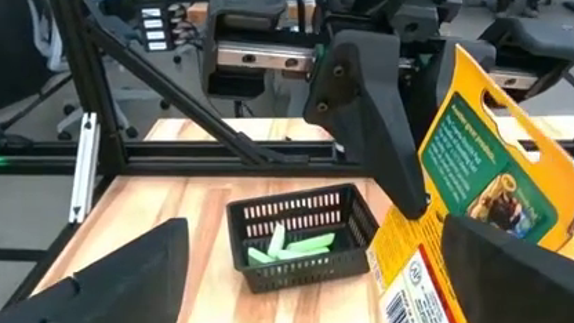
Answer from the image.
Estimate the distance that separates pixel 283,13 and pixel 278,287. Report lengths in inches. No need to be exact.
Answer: 14 inches.
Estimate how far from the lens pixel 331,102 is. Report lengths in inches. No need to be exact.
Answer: 9 inches.
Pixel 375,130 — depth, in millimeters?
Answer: 195 millimeters.
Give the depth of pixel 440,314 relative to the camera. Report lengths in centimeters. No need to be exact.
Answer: 16 centimeters.
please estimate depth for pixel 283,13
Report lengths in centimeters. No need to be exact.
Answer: 20 centimeters.
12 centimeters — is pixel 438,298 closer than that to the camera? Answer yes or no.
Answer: No.
